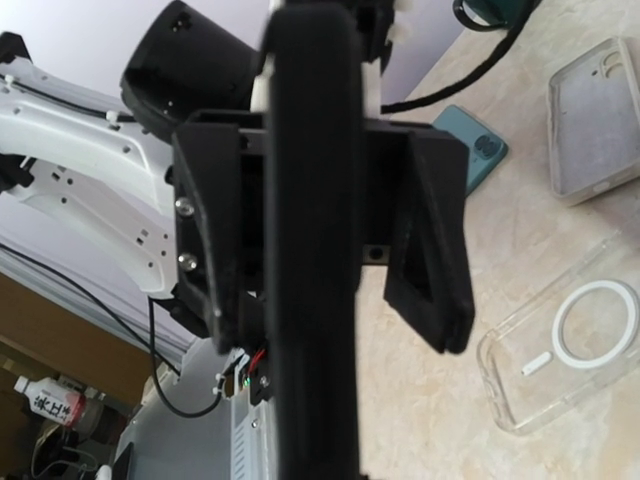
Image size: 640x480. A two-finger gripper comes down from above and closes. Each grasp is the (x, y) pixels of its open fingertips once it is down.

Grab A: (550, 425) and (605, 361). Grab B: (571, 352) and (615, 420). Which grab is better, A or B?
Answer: B

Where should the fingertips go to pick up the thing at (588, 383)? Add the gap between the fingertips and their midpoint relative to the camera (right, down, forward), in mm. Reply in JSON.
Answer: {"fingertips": [[571, 374], [588, 413]], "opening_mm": 27, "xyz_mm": [143, 83, 251]}

